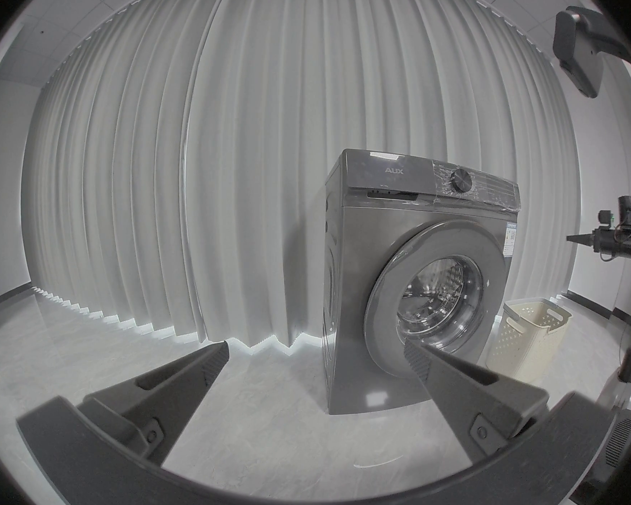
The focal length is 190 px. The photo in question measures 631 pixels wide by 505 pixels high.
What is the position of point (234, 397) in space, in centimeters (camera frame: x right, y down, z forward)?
(-32.6, 59.3, 60.3)

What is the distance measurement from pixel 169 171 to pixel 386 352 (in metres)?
1.122

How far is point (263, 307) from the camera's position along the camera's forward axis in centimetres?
89.6

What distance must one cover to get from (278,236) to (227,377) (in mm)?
683

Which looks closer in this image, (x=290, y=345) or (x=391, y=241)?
(x=391, y=241)

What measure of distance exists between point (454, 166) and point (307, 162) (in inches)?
23.75

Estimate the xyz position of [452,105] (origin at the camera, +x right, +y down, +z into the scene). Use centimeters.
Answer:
(71.9, -75.9, 67.0)

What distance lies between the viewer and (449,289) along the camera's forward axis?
0.526 metres

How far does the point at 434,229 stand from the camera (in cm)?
39.8

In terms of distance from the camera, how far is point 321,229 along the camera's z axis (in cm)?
83.8

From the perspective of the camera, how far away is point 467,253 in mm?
424

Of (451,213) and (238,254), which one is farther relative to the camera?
(238,254)

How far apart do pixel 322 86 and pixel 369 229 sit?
0.765 meters

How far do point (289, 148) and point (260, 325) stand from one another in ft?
2.828

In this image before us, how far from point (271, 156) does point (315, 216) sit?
321 mm

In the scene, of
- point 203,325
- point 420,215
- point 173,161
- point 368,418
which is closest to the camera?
point 420,215

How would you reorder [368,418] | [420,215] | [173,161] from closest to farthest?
1. [420,215]
2. [368,418]
3. [173,161]

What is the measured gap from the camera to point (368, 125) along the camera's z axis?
0.732m

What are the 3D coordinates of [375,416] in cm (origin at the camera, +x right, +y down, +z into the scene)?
(22.3, 60.9, 53.8)

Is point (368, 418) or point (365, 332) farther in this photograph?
point (368, 418)

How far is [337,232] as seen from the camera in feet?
1.431

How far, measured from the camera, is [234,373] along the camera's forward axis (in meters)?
0.731

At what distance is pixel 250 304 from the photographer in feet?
2.781
